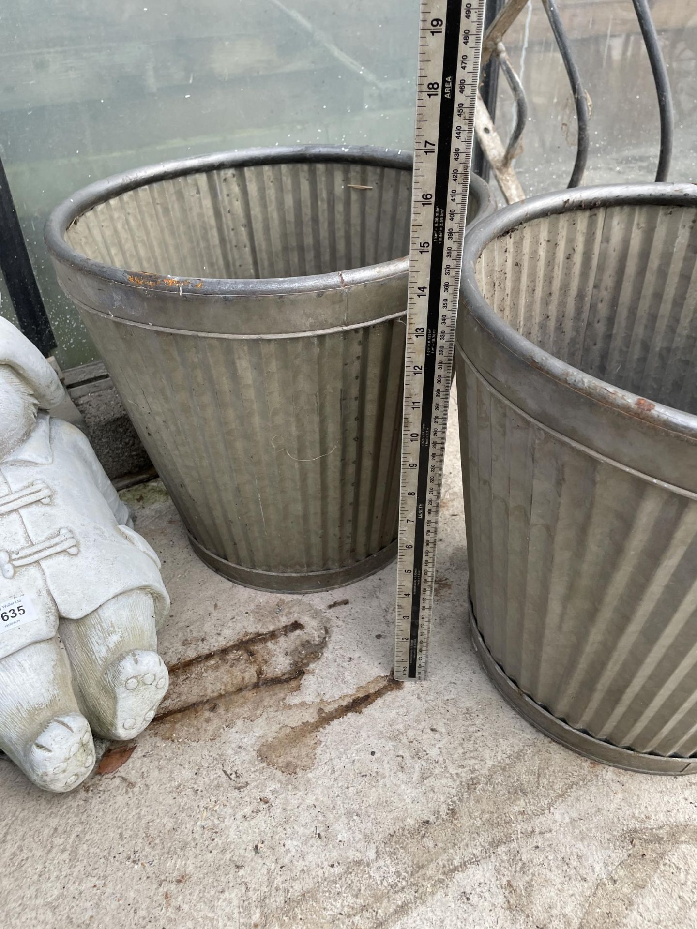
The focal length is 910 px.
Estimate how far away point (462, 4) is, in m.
0.48
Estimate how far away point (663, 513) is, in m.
0.50
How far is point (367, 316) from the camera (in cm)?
63.3
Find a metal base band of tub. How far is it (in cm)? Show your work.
Location: (296, 579)
Edge pixels: (202, 560), (387, 564)
Size in the image = √((387 − 202)² + (564 − 560)²) = 185 px
Real size ≈ 16.7 cm
Depth = focal length × real size ÷ size in the image = 910 × 16.7 ÷ 185 = 82.1 cm
